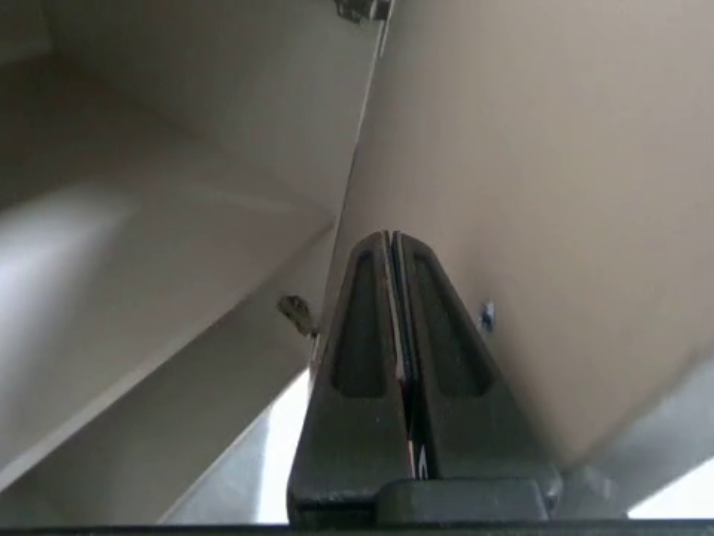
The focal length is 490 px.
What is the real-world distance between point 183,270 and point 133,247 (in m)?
0.05

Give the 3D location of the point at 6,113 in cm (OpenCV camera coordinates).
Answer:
(-40.6, -17.9, 56.1)

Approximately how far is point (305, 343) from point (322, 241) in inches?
7.21

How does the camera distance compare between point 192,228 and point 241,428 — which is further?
point 241,428

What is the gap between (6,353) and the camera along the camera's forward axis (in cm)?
34.7

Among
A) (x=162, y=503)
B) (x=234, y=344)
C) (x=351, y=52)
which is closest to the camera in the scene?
(x=351, y=52)

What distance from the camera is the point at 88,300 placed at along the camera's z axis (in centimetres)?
39.7

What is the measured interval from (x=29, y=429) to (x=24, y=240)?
0.19 m

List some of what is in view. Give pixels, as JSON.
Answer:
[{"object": "cupboard door", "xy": [595, 179]}]

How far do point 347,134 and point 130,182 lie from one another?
0.786 ft

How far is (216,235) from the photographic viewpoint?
0.48m

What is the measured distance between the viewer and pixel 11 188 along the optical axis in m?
0.47

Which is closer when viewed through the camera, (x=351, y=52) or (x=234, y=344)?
(x=351, y=52)

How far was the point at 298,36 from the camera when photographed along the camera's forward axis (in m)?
0.43

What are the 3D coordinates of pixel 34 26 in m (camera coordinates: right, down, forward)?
(-0.424, -0.319, 0.639)

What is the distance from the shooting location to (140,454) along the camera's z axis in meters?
0.58

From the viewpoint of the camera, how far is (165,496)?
0.55m

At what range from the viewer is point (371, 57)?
0.40 metres
